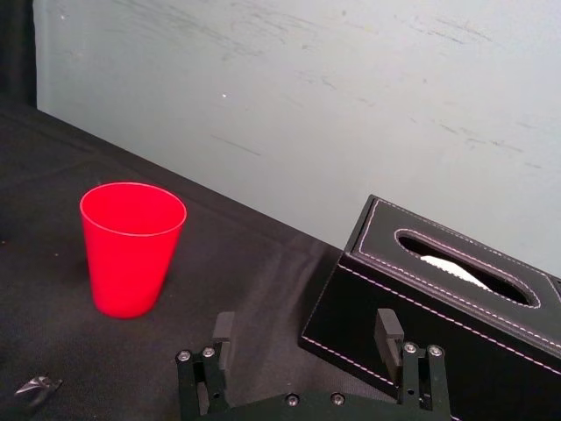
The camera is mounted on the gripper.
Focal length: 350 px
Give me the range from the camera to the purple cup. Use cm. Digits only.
Not in frame.
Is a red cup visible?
Yes.
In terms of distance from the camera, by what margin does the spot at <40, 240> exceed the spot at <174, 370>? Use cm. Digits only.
5.8
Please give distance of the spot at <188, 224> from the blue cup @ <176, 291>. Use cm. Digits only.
No blue cup visible.
